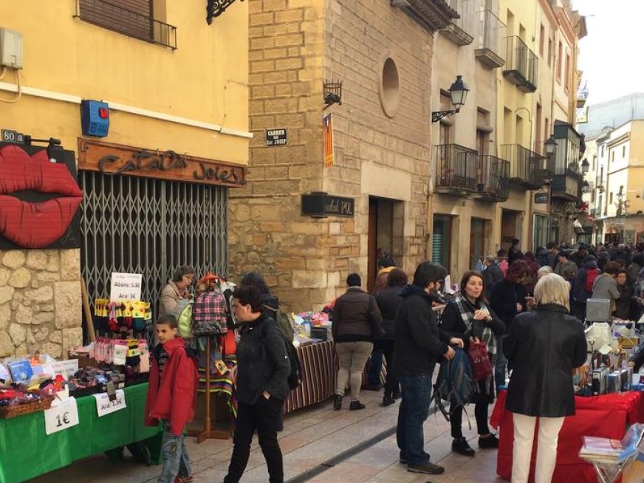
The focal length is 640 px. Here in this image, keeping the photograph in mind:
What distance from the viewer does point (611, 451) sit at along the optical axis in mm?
4047

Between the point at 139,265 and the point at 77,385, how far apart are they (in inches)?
104

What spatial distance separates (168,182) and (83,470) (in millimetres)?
3634

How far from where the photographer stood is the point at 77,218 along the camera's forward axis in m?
6.30

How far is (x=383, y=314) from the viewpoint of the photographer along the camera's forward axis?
755cm

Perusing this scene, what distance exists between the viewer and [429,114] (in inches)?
586

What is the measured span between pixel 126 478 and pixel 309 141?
6464mm

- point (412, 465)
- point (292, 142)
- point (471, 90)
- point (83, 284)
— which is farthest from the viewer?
point (471, 90)

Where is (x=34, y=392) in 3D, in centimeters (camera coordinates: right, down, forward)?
(-206, 108, 443)

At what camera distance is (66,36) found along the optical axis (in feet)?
20.2

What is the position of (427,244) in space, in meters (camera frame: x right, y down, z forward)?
(2.42, 0.08, 14.89)

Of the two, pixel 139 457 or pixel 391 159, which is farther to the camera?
pixel 391 159

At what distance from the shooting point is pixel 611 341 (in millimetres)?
6343

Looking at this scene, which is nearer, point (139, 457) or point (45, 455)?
point (45, 455)

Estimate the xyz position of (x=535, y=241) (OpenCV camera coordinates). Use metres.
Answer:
(8.81, -0.02, 27.07)

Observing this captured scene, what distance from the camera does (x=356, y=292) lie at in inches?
284

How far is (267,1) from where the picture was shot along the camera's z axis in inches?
409

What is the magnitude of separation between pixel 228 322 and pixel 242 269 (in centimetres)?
501

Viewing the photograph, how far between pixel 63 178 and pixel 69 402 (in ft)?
7.96

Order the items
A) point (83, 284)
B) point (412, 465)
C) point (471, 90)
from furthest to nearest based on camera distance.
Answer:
point (471, 90)
point (83, 284)
point (412, 465)

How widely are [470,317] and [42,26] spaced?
479cm

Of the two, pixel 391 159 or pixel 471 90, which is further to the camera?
pixel 471 90

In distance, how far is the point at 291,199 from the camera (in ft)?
34.3
